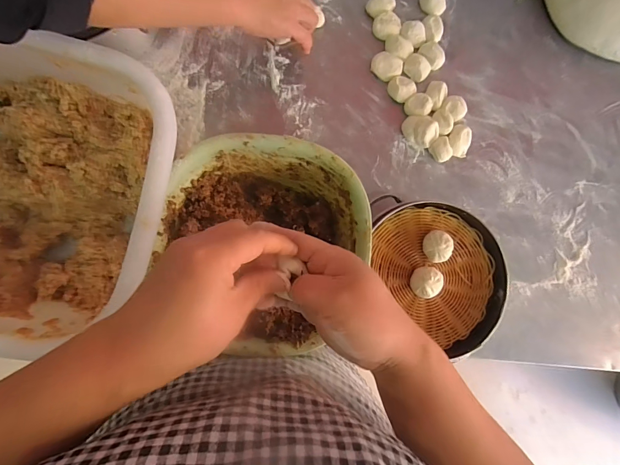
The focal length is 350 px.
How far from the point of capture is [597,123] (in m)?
0.54

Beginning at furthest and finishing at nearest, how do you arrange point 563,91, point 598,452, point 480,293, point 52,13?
point 598,452 → point 563,91 → point 480,293 → point 52,13

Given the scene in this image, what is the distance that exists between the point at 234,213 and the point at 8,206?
274 millimetres

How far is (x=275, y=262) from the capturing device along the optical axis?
27.6 centimetres

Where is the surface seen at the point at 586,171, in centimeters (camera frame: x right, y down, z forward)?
(42.4, -9.3, 53.4)

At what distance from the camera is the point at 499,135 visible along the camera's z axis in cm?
51.6

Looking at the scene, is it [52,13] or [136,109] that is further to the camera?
[136,109]

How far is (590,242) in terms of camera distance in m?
0.52

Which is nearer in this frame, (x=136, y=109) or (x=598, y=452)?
(x=136, y=109)

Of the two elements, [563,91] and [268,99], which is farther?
[563,91]

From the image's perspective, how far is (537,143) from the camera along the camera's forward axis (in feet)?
1.71

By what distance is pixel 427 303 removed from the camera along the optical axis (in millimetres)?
431

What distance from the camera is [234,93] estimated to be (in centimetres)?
48.2

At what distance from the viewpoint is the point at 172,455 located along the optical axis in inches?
7.08

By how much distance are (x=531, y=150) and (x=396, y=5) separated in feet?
0.97

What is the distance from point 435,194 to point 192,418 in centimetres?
41.8

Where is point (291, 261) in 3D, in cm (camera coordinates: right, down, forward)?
(-1.5, 2.3, 27.3)

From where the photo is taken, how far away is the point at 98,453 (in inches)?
7.12

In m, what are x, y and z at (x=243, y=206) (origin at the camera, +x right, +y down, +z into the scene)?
(-0.082, -0.031, 0.426)

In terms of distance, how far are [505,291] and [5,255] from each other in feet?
1.91

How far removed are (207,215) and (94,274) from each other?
14.3cm

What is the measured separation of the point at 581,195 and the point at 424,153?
0.822ft

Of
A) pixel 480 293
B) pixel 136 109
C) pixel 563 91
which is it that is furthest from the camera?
pixel 563 91
